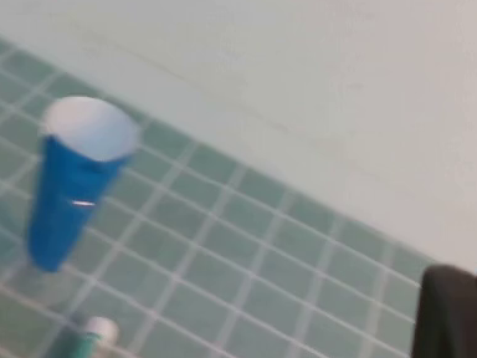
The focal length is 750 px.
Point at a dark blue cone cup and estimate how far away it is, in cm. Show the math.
Position in the image: (90, 138)
Edge pixels: (28, 227), (108, 102)
Apparent size = √((108 - 28)² + (227 - 102)²) = 148 px
Actual size ≈ 9.2 cm
Depth = focal length × actual size / apparent size = 750 × 9.2 / 148 = 46.6 cm
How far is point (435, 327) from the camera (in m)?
0.10
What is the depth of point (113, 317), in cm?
49.2
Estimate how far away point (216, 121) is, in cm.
68.0
